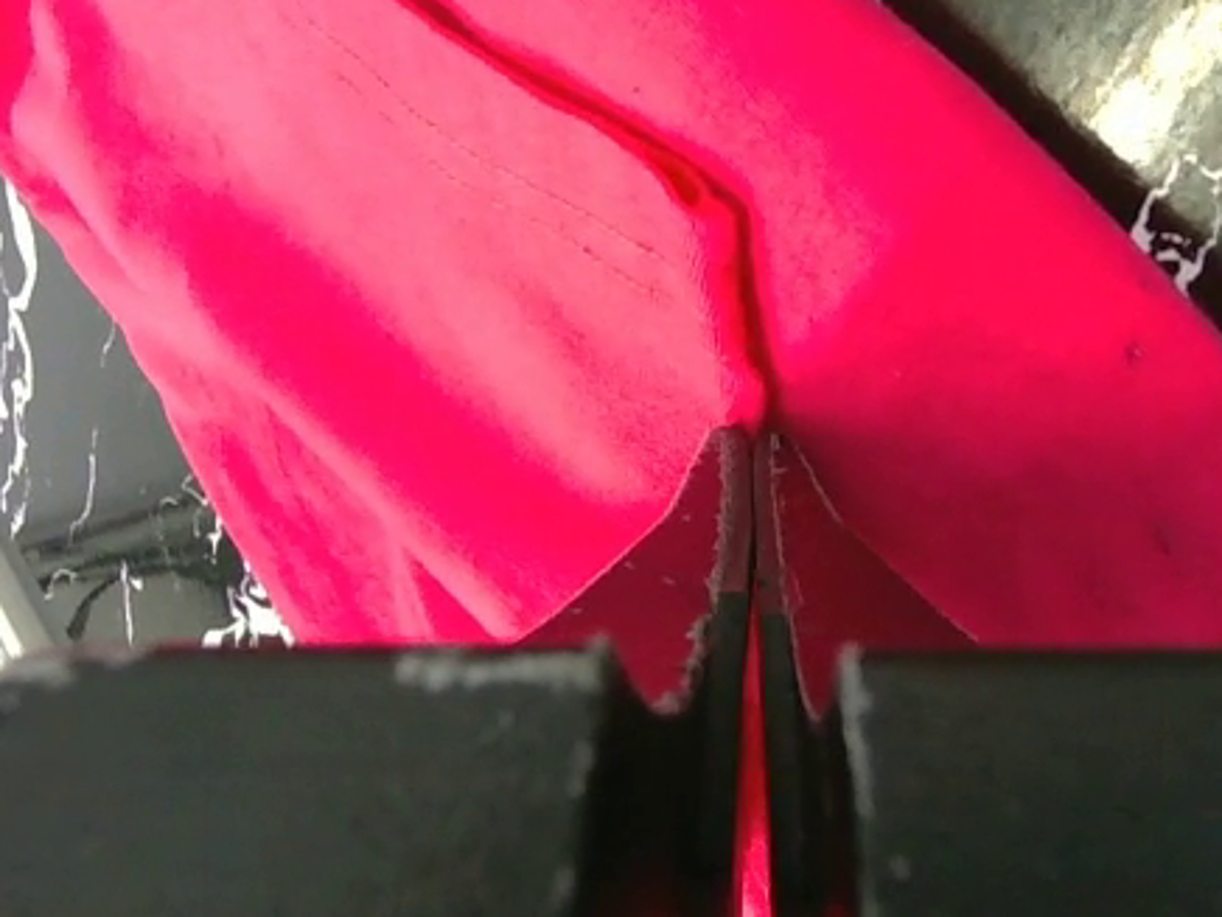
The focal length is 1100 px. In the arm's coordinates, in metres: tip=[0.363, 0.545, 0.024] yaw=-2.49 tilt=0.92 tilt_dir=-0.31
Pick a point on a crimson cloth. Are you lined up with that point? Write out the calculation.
Crimson cloth: at (477, 152)
Where the gripper would land if lowered vertically: (780, 444)
Gap right in the picture ≈ -0.044 m
Gap up in the picture ≈ 0.041 m
Picture right, in the arm's axes = (cos(yaw), sin(yaw)) = (cos(-2.49), sin(-2.49)) = (-0.795, -0.606)
Picture up, in the arm's axes = (-sin(yaw), cos(yaw)) = (0.606, -0.795)
Move = gap right · picture right + gap up · picture up = -0.044 · (-0.795, -0.606) + 0.041 · (0.606, -0.795) = (0.060, -0.006) m
New position = tip + move = (0.363, 0.545) + (0.060, -0.006) = (0.423, 0.539) m
Distance to move = √(0.060² + (-0.006)²) = 0.060 m
Lined up (within 0.02 m)? 0.060 ≥ 0.02, so no
